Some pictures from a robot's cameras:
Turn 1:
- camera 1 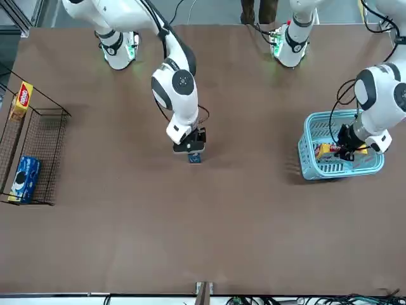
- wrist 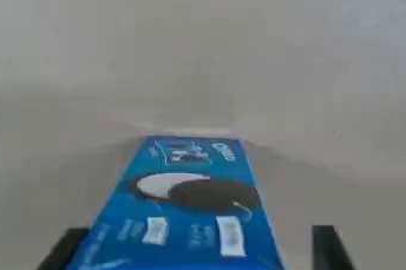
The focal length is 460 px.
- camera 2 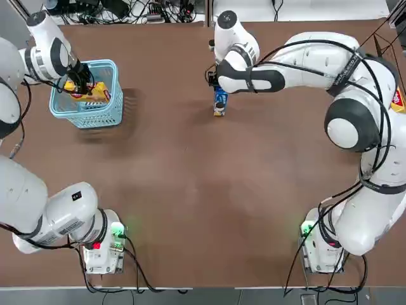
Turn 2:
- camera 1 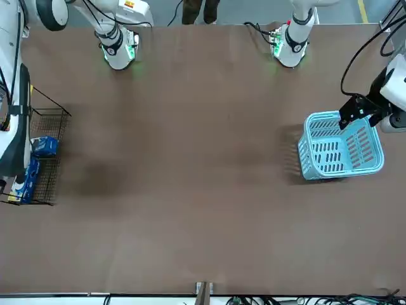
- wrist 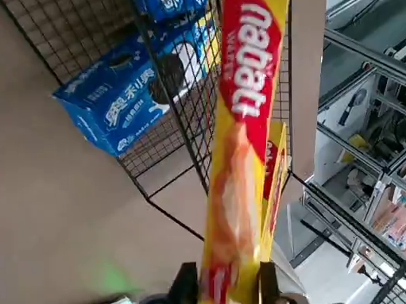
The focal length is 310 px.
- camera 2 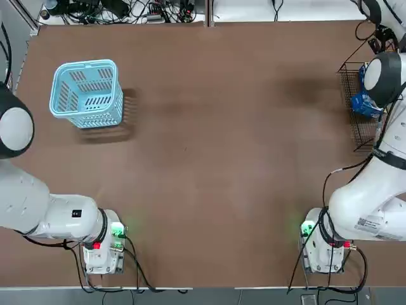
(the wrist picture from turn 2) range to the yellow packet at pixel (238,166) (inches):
5
